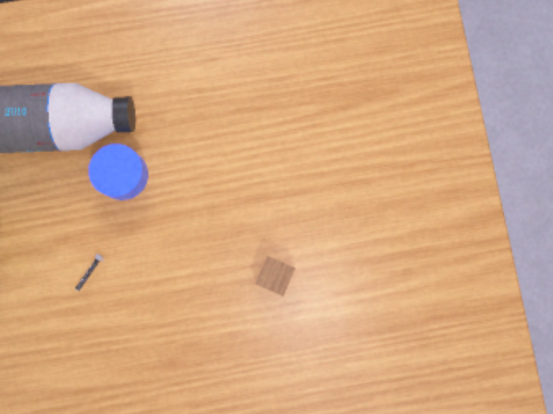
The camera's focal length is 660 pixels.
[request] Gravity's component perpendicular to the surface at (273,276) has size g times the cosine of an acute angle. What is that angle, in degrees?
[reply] 0°
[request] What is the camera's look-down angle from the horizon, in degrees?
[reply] 84°
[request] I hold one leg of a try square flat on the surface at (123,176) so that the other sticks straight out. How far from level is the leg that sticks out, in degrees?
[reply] 90°
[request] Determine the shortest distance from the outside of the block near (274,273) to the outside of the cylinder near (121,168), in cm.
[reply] 12.3 cm
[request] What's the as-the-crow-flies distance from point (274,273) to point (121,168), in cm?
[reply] 15.4 cm
